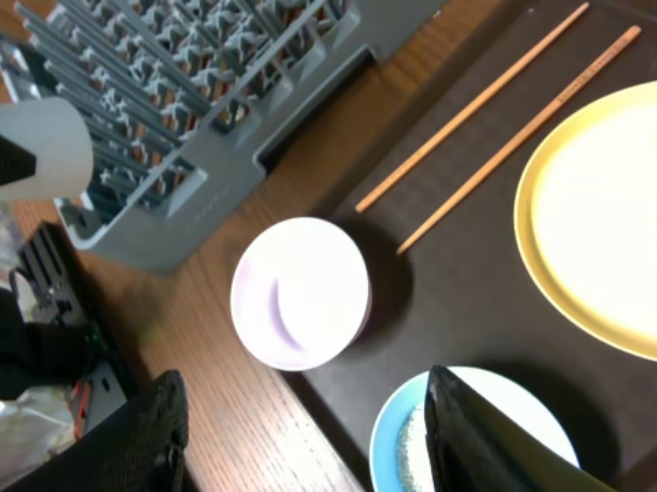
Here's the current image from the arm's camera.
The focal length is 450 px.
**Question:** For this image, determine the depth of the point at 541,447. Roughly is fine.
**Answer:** About 64 millimetres.

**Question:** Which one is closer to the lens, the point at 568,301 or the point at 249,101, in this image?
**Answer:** The point at 568,301.

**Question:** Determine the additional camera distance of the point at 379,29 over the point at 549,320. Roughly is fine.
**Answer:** About 77 millimetres.

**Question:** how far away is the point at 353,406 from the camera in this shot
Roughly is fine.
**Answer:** About 354 millimetres.

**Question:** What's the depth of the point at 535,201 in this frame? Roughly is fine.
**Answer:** About 335 millimetres.

